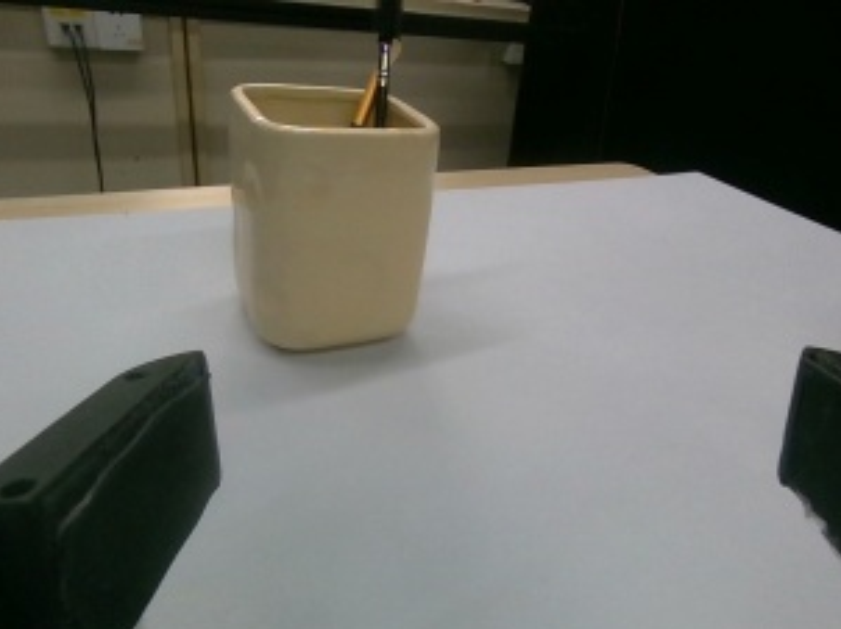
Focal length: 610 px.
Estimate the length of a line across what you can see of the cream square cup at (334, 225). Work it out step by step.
Real size ≈ 13.3 cm
Edges: (334, 87), (334, 346)
Size in pixels = 346 - 87 = 259 px
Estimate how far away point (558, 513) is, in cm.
23.4
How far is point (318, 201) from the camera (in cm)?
25.1
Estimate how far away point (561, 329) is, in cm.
35.4
